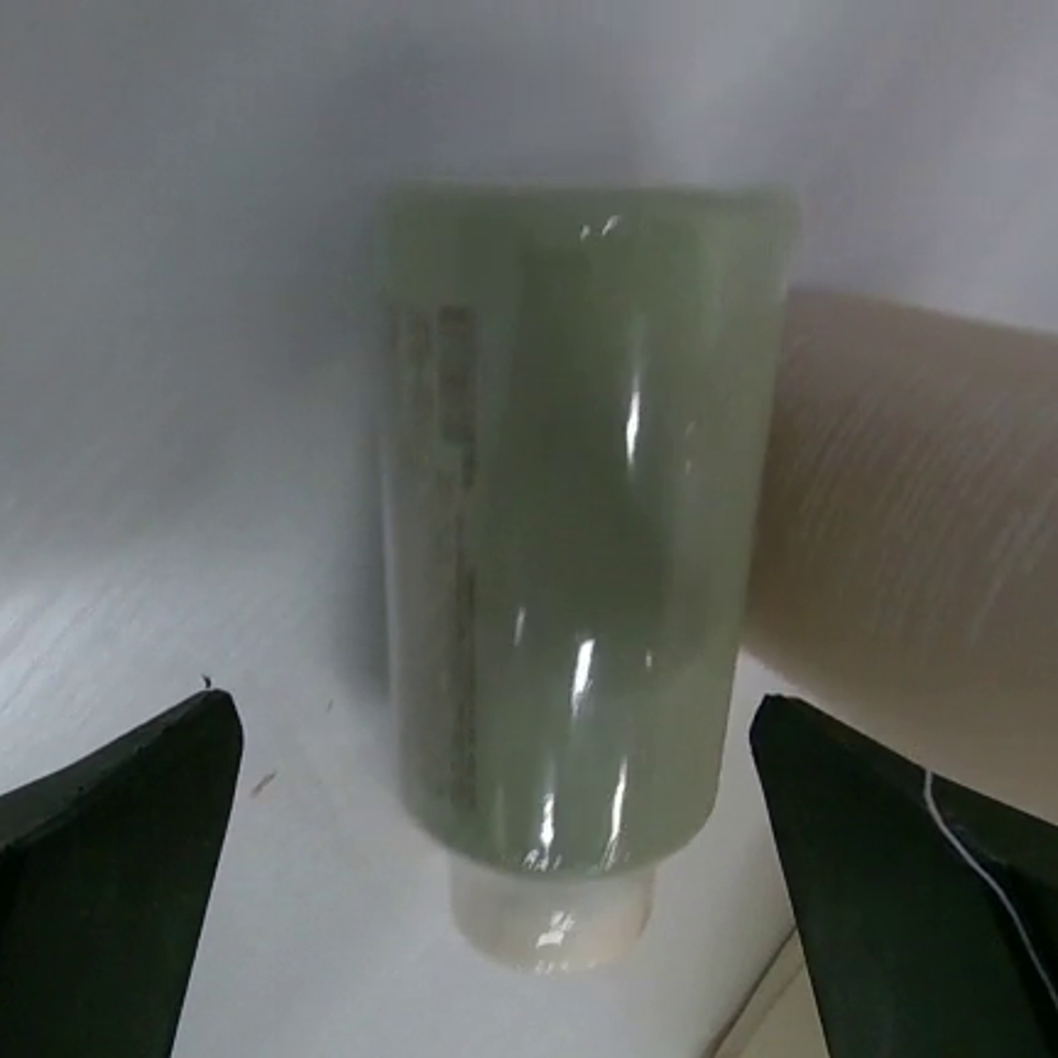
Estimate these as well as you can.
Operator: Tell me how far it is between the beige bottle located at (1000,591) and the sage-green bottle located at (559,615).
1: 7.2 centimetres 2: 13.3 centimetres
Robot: 1
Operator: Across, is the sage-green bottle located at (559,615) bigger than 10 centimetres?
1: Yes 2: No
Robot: 2
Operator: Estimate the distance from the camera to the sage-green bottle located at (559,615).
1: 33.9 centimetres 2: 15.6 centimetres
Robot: 2
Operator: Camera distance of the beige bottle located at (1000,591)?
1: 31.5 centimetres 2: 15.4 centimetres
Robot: 2
